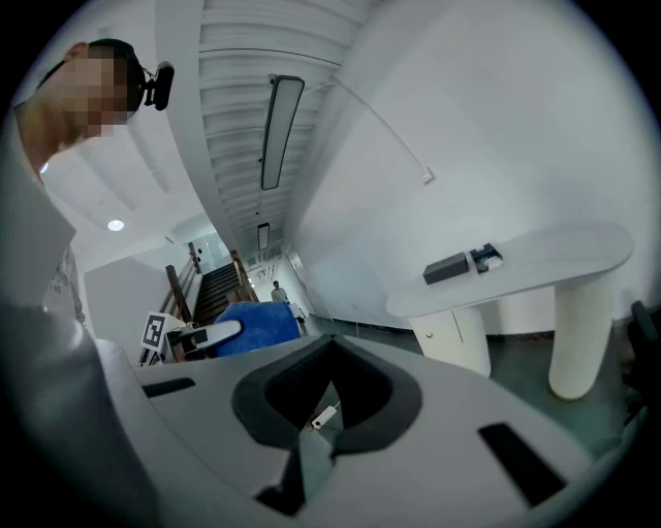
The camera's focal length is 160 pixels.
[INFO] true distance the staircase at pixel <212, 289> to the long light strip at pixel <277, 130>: 13.9 feet
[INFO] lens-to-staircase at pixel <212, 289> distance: 11.9 feet
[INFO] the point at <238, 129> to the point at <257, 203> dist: 4.7 feet
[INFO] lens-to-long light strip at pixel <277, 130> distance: 3.2 feet
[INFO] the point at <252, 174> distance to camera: 5.7 feet
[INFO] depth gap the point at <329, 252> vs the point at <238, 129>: 4.2 feet
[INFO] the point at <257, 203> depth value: 7.9 feet
